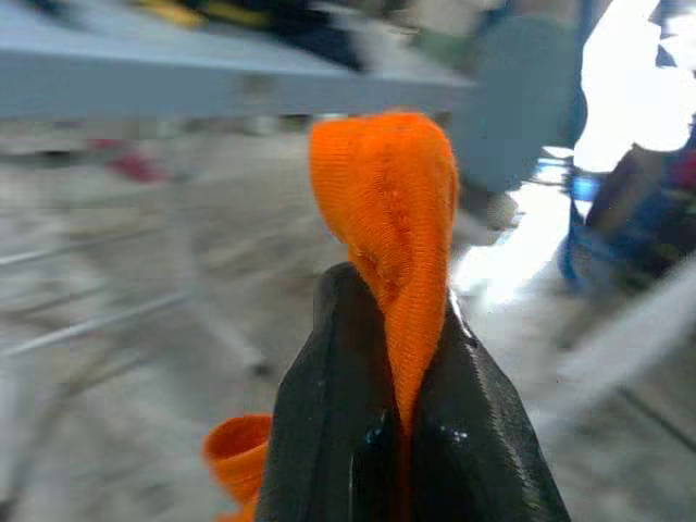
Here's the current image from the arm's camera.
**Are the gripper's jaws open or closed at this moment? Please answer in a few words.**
Closed on an item

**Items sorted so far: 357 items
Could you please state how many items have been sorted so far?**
So far, 357 items have been sorted.

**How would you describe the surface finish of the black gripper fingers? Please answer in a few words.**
Smooth and glossy

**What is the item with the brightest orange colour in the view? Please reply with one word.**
Fabric

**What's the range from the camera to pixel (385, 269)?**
approx. 6.5 cm

